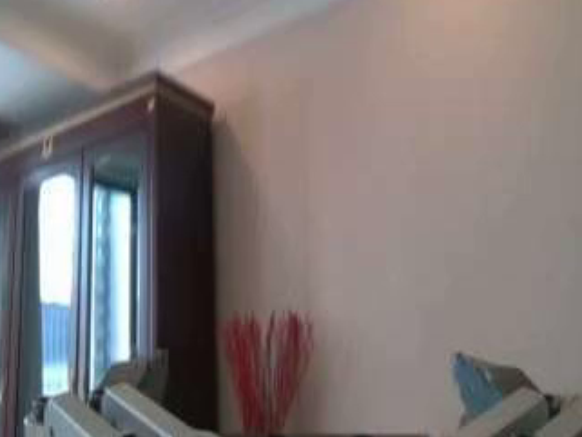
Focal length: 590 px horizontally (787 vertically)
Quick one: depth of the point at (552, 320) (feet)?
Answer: 6.6
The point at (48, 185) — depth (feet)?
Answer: 9.9
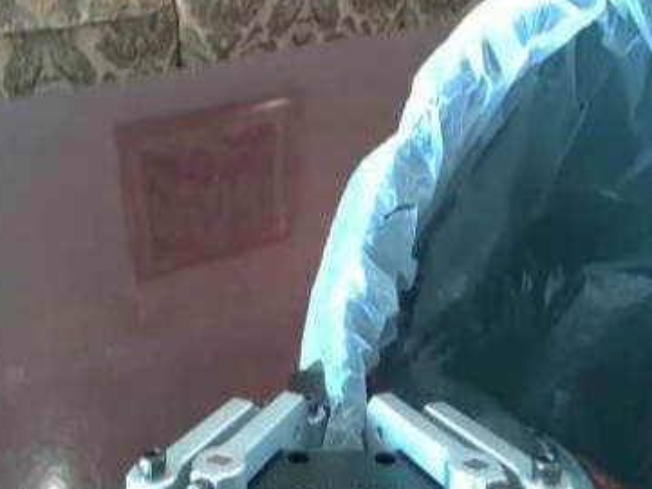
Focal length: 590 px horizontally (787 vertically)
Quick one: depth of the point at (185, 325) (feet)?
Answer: 1.8
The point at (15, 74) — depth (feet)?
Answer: 3.5
